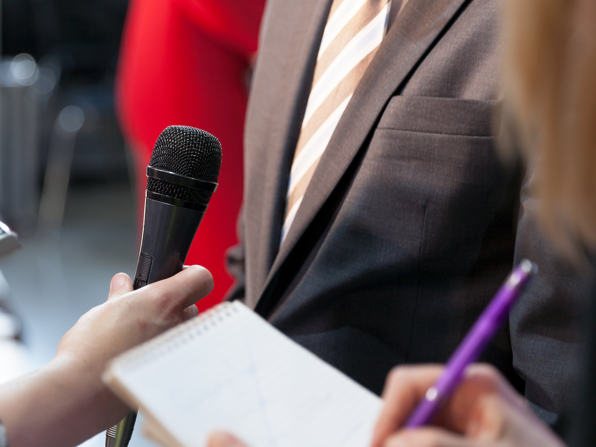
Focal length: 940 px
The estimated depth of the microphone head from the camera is 60 centimetres.
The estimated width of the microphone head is 5 centimetres.
